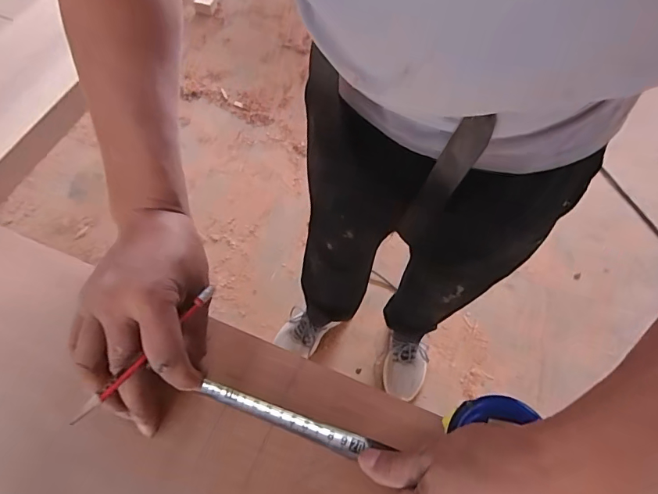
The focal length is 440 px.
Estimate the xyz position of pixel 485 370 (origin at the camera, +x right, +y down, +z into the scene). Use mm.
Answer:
(426, 334, 1207)

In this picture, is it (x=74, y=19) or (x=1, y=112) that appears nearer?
(x=74, y=19)

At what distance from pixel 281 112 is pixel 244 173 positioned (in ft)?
1.056

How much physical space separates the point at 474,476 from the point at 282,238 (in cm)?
119.0

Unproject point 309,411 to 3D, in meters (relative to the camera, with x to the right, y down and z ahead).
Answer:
(-0.015, 0.123, 0.333)

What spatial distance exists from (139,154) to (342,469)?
27.5 centimetres

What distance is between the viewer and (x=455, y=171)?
42.8cm

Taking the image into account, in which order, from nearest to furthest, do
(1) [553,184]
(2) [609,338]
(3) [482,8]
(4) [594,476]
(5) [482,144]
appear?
(4) [594,476] → (3) [482,8] → (5) [482,144] → (1) [553,184] → (2) [609,338]

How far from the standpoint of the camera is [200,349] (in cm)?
33.4

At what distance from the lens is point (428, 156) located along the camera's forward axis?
1.751 feet

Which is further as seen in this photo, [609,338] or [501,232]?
[609,338]

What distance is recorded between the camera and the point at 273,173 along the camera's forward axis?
152.5 cm

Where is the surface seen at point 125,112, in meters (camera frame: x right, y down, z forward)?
(-0.150, -0.099, 0.327)

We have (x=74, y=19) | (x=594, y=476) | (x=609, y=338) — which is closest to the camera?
(x=594, y=476)

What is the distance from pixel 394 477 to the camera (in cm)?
28.8

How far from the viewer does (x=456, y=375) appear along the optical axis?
3.969ft

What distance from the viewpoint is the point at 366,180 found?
1.994 ft

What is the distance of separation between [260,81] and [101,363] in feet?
5.351

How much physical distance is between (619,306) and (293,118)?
1229 mm

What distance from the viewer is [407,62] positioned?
32.0 cm

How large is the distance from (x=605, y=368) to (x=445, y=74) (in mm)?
1231

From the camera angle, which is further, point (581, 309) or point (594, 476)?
point (581, 309)

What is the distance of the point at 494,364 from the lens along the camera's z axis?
1.213 meters
